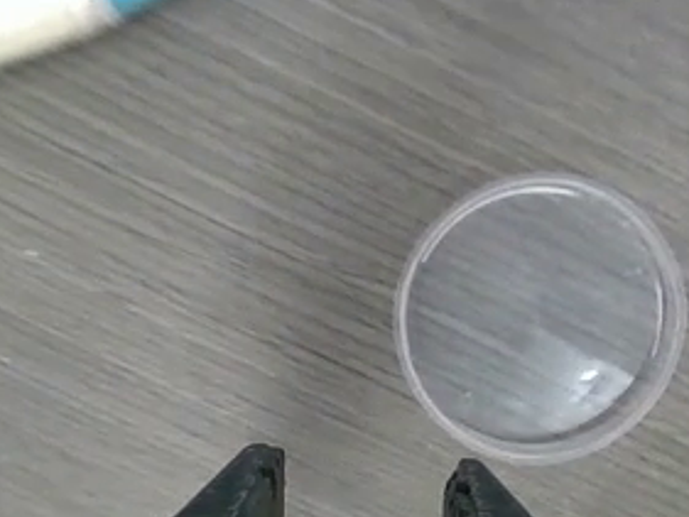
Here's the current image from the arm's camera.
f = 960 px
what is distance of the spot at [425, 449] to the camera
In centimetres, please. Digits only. 22.5
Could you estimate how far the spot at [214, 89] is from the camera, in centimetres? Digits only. 22.3
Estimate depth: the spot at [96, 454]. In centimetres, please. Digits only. 22.7
